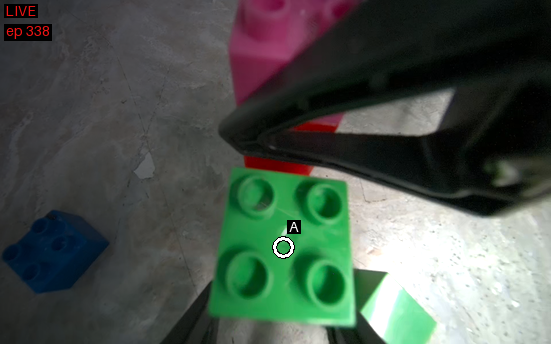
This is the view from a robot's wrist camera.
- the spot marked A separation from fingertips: 0.06 metres.
